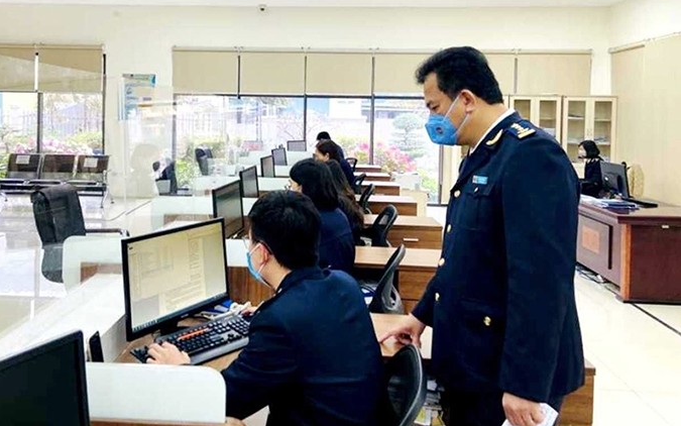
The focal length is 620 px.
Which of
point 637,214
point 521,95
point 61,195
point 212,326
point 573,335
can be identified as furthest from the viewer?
point 521,95

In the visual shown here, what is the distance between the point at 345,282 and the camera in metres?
1.66

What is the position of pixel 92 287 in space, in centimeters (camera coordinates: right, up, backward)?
(-95, -29, -237)

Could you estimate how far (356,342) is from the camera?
5.14 ft

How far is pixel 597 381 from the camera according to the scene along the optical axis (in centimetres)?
368

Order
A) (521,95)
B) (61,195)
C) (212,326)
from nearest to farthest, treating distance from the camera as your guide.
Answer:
(212,326) < (61,195) < (521,95)

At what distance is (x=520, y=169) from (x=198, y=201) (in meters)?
3.28

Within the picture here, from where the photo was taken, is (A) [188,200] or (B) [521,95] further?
(B) [521,95]

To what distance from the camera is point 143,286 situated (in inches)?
78.4

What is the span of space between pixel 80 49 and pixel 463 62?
1047cm

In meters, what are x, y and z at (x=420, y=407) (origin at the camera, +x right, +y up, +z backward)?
(0.17, -0.42, -1.33)

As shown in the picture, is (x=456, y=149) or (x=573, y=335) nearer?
(x=573, y=335)

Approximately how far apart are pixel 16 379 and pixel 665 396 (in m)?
3.54

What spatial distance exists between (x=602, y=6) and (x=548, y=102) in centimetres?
178

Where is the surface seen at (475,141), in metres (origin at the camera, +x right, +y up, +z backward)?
(0.38, 0.20, -1.72)

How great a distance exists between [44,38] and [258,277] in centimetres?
1056

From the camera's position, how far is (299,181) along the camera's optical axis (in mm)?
3244

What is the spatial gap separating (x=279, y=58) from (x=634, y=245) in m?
6.84

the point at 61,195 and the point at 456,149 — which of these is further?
the point at 456,149

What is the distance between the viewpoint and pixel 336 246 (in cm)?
312

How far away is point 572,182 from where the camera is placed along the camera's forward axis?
60.3 inches

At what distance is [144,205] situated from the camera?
224 inches

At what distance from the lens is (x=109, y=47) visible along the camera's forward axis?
10.6 meters
